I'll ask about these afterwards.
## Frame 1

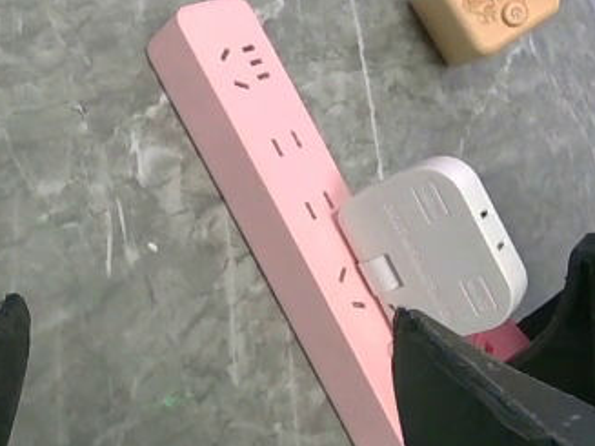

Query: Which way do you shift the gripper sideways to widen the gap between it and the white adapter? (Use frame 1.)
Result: left
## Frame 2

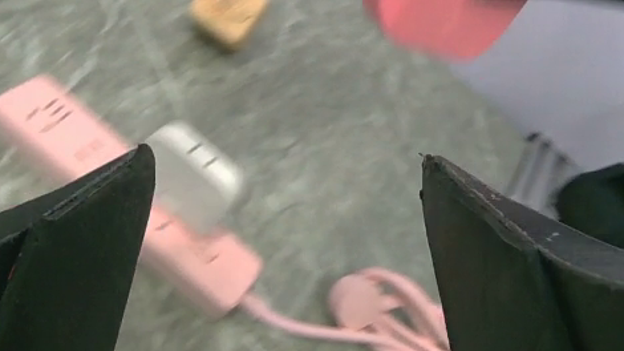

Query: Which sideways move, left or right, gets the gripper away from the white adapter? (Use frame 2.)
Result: right
